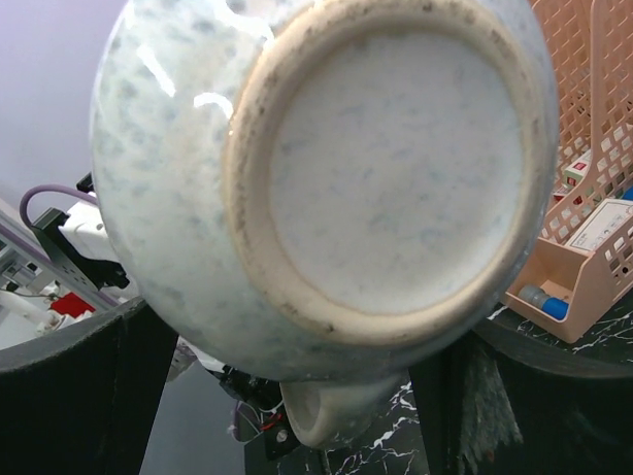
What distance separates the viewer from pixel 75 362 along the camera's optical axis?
0.256ft

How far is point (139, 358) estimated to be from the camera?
108 millimetres

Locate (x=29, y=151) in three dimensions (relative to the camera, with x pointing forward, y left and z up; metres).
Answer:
(0.701, 0.504, 0.150)

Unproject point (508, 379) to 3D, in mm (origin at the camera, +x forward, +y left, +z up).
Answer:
(71, -34, -25)

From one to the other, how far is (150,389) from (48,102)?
745 mm

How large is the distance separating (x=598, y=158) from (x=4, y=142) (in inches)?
35.51

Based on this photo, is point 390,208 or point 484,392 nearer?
point 390,208

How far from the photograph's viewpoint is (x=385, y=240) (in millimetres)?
62

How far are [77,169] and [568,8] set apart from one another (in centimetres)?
80.2

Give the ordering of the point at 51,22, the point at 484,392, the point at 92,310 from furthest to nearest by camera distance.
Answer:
1. the point at 92,310
2. the point at 51,22
3. the point at 484,392

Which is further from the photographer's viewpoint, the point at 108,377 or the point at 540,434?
the point at 108,377

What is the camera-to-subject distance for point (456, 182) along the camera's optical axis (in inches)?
2.46

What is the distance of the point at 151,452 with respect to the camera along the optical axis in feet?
2.54

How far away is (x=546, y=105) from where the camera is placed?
6.4 centimetres

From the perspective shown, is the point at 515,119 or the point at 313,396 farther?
the point at 313,396

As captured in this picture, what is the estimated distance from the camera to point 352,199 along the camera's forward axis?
0.194 ft

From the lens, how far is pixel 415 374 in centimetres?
12.6

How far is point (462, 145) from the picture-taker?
0.06 metres

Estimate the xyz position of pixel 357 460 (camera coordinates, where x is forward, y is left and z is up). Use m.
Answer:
(0.505, -0.051, -0.281)

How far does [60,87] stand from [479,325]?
2.615 ft

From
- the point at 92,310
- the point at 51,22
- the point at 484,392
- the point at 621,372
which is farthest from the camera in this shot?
the point at 92,310

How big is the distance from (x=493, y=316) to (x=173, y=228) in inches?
21.85
